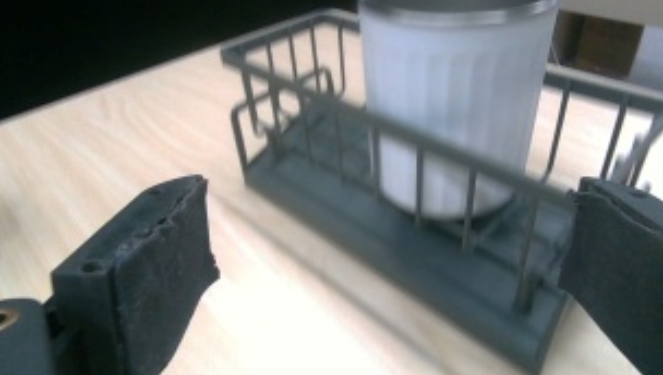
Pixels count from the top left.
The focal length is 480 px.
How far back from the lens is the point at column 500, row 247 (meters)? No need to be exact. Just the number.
0.25

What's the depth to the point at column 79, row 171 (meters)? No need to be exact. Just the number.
0.39

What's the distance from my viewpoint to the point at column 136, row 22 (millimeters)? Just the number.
1019

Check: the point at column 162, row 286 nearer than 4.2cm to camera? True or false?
False.

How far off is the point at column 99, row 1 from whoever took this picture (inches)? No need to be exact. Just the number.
37

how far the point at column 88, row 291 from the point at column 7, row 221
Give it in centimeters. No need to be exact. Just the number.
34

